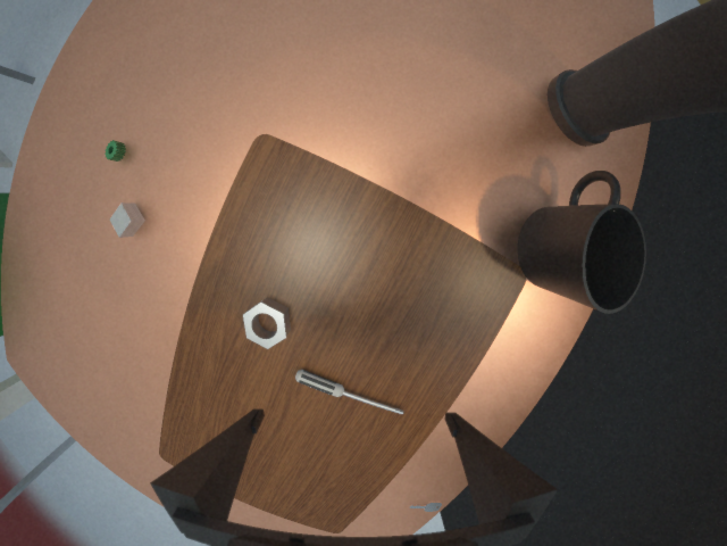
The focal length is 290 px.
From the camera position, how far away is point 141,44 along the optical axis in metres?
0.214

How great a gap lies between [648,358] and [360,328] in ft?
1.820

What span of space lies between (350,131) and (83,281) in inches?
14.92

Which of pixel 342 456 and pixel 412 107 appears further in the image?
pixel 342 456

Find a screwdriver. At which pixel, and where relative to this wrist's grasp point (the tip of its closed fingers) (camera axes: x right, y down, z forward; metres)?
(335,389), offset (-0.022, 0.035, 0.124)

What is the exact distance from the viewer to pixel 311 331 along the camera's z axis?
0.273 m

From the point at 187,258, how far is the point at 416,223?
0.225m

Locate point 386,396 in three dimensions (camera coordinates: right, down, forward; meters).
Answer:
(0.024, 0.127, 0.286)

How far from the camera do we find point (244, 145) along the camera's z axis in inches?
9.59

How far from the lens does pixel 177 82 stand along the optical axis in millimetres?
228

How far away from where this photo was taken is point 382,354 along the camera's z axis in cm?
27.8

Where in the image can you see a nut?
(259, 331)

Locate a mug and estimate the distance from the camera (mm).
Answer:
(565,248), 188 mm

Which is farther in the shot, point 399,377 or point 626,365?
point 626,365

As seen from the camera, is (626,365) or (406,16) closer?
(406,16)

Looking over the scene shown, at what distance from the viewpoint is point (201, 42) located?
0.220 meters

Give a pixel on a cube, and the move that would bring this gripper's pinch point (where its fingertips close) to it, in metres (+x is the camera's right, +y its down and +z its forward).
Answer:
(126, 220), offset (-0.233, -0.131, 0.080)

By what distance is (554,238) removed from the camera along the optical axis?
203 mm

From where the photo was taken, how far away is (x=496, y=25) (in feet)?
0.731

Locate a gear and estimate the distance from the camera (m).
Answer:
(115, 150), 0.222 m

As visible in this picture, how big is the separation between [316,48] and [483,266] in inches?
10.64

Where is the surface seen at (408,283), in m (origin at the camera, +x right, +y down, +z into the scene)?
(0.041, 0.010, 0.267)

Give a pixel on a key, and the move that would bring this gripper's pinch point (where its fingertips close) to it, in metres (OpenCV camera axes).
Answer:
(428,506), offset (0.097, 0.250, 0.171)
